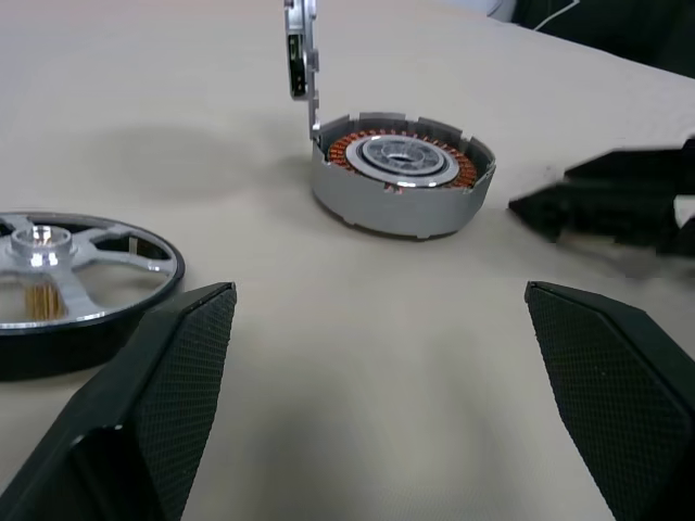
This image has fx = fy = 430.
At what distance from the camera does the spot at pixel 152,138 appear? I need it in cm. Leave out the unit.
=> 25.3
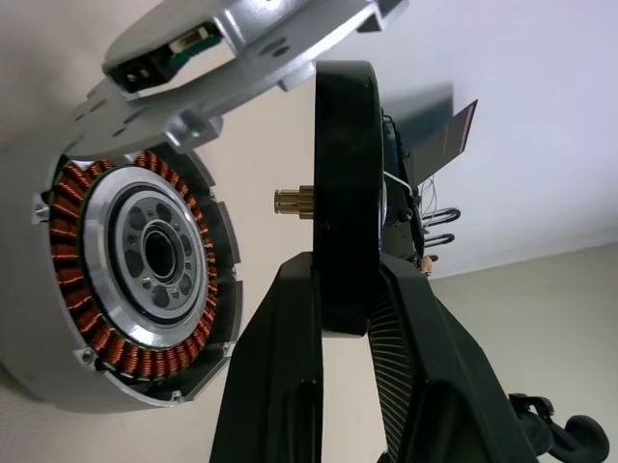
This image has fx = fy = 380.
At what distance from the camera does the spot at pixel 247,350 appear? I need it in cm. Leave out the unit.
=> 6.7
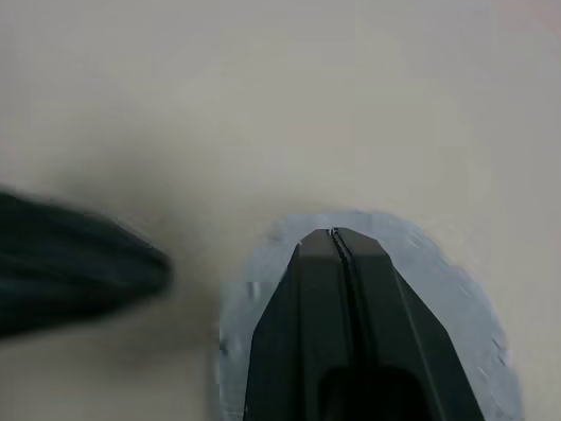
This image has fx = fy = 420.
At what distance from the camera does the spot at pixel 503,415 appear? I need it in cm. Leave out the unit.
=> 9.4
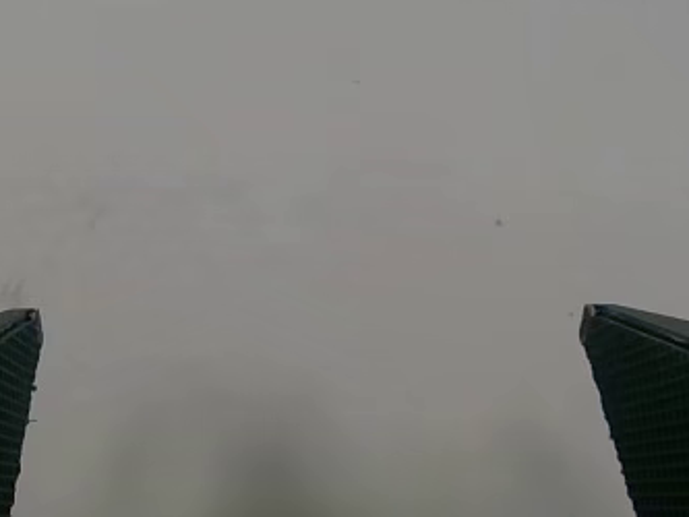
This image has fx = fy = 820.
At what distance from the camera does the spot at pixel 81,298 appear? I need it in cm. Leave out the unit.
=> 18.2
